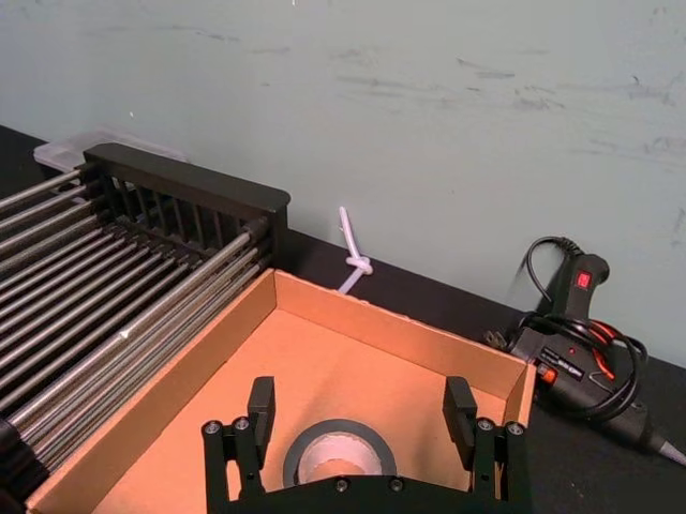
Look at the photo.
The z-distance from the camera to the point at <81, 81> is 509 millimetres.
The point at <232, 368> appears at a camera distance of 302 millimetres.
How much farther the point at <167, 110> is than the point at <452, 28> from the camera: 176 millimetres.
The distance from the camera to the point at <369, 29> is 307 millimetres.
